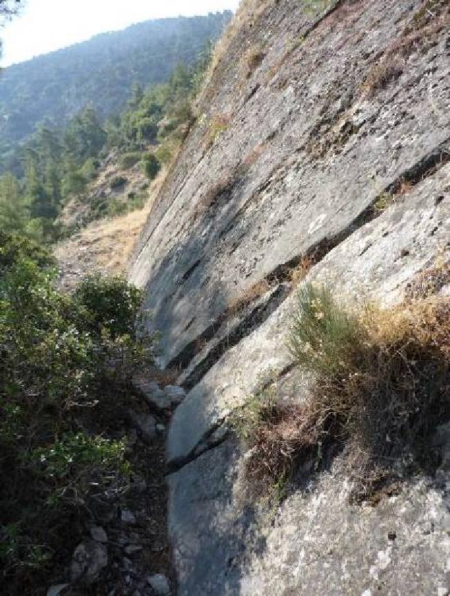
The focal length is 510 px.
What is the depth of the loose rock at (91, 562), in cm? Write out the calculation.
Opposite edges: (88, 540), (88, 583)
Actual size ≈ 33.2 cm
Apparent size = 583 − 540 = 43 px
Distance = focal length × actual size ÷ apparent size = 510 × 33.2 ÷ 43 = 393.8 cm
